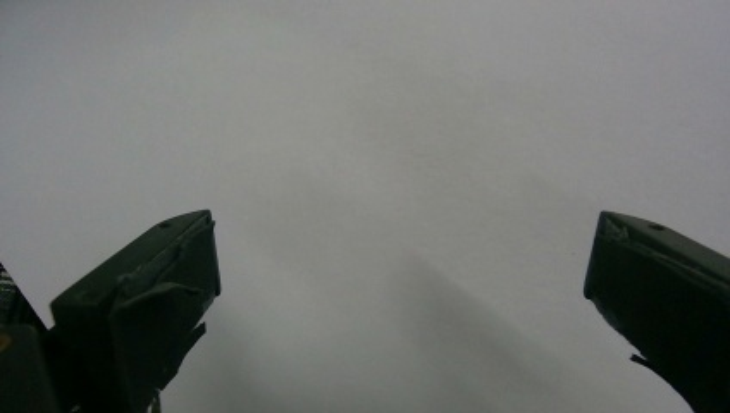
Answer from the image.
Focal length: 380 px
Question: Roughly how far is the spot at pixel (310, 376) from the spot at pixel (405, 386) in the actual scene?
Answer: 3.6 cm

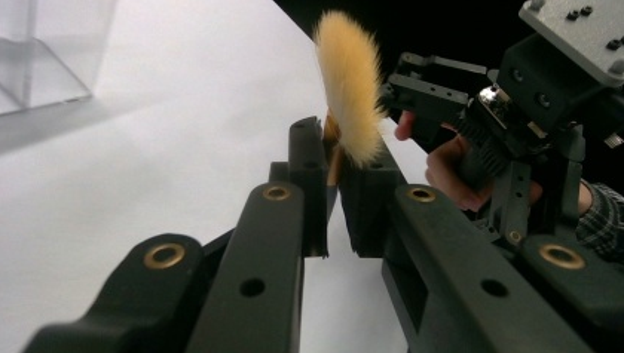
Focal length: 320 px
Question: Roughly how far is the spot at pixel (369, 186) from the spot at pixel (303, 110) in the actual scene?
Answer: 30.2 cm

